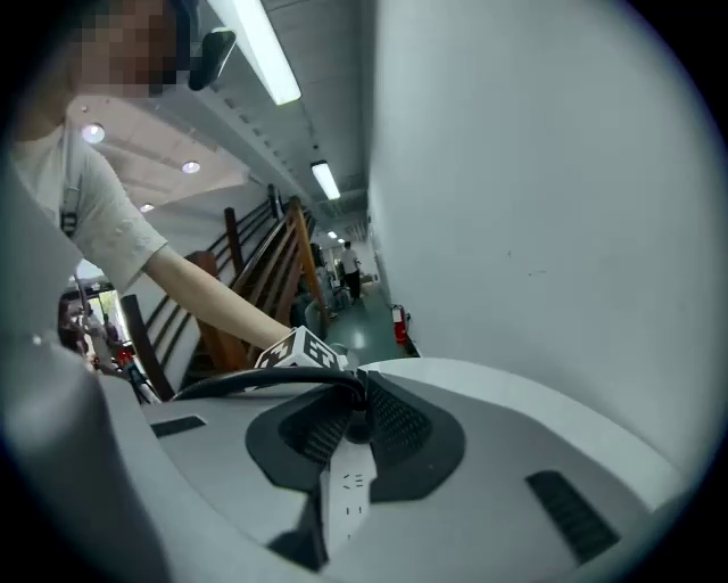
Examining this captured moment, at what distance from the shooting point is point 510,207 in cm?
25.7

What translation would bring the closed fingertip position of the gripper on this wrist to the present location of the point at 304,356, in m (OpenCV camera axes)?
(-0.046, 0.006, 0.033)

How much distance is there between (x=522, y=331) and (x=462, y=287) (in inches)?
10.85

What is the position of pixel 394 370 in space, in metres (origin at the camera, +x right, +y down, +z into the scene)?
(0.069, 0.191, 0.380)

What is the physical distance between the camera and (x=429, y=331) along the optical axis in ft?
3.534

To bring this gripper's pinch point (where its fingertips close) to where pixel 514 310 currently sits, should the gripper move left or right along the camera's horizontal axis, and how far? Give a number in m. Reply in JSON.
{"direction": "right", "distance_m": 0.341}

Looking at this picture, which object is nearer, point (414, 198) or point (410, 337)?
point (414, 198)

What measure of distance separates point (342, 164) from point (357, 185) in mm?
738

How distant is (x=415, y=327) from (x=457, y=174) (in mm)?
1288

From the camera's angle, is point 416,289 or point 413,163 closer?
point 413,163

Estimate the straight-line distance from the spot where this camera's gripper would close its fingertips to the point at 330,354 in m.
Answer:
0.091

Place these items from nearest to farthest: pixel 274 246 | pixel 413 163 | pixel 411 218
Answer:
pixel 413 163
pixel 411 218
pixel 274 246

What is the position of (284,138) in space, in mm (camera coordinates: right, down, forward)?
(-862, -1634, 1399)

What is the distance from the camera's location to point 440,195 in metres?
0.514

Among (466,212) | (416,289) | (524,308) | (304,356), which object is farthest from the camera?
(416,289)

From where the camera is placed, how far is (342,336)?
8.301ft

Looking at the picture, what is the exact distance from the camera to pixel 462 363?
1.089 feet

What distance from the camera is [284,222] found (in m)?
2.123

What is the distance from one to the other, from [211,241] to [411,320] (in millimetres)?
3232

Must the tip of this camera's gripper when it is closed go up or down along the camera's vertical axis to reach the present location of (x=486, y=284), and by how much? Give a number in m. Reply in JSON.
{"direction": "up", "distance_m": 0.068}

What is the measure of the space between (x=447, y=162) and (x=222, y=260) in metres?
3.372

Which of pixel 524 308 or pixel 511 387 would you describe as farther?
pixel 524 308

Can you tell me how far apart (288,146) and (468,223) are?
2.187 m

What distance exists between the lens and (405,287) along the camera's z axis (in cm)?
157.2

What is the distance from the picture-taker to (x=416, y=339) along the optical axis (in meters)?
1.550

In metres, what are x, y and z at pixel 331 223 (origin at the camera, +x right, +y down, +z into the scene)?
(-0.790, -1.569, 3.909)

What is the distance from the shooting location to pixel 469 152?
0.303m
